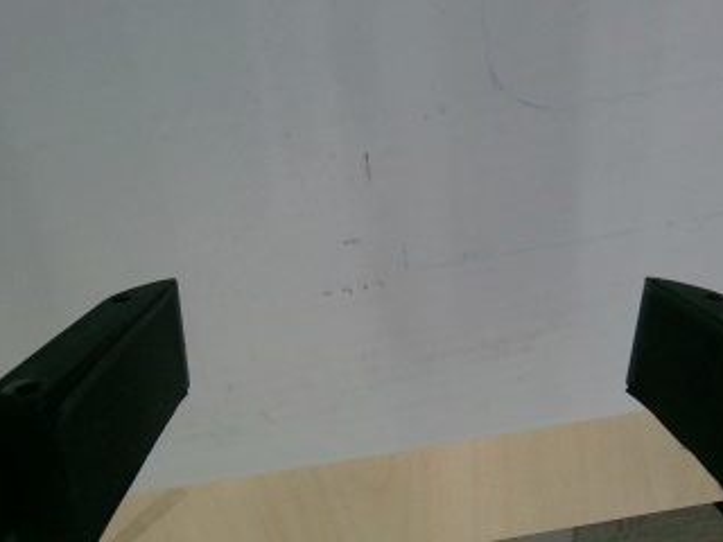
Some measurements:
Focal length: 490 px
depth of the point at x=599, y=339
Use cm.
29.0 cm.
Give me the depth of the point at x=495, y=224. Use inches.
10.2 in.
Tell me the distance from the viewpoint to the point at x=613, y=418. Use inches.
12.8 in.
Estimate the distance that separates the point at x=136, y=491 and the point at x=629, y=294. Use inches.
12.7 in.
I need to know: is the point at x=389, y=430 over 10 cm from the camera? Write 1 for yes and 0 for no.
1
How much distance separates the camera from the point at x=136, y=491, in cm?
30.8 cm.
